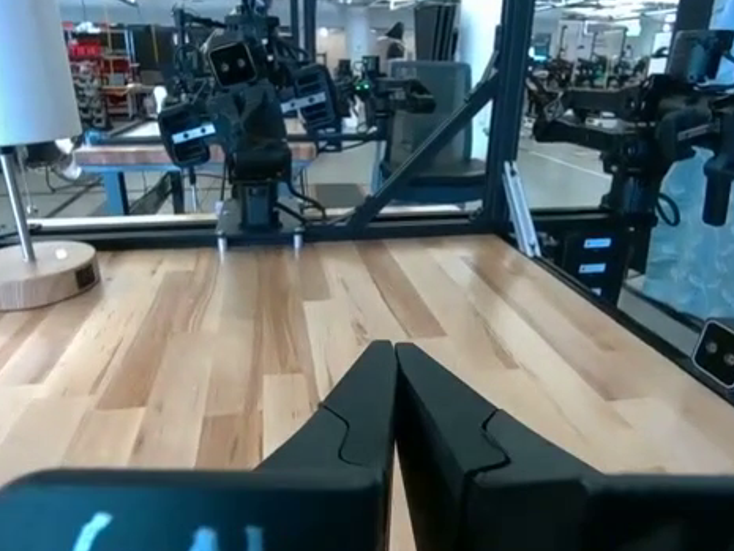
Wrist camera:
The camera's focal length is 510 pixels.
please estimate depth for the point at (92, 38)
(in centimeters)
373.2
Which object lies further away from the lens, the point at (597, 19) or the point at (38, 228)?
point at (597, 19)
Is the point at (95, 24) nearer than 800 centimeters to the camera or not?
Yep
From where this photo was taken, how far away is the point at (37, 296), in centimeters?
53.0
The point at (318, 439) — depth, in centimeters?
6.4
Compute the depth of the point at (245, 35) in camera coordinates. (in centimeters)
53.6
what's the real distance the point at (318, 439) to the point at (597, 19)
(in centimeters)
456.0
